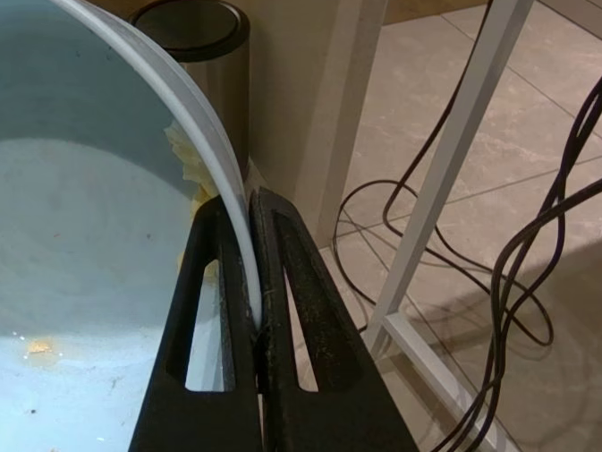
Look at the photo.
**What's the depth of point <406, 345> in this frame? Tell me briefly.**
The camera is 73.8 cm from point <406, 345>.

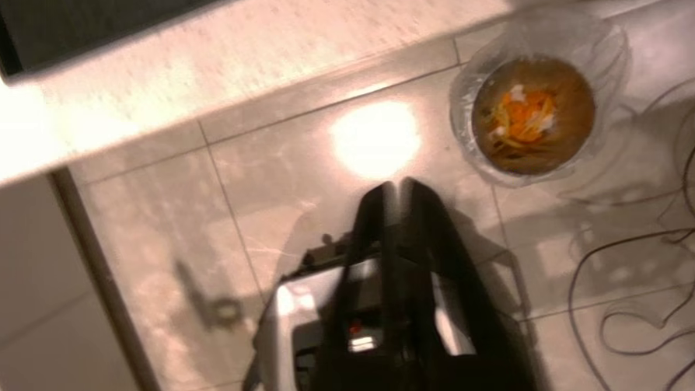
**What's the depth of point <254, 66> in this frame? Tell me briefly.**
The camera is 30.2 cm from point <254, 66>.

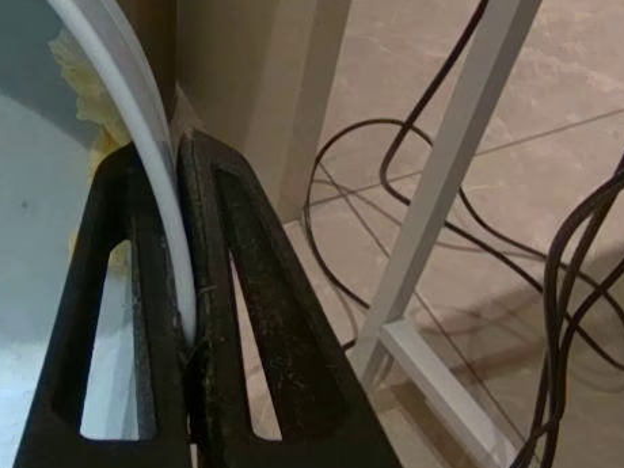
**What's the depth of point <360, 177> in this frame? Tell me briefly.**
The camera is 108.7 cm from point <360, 177>.

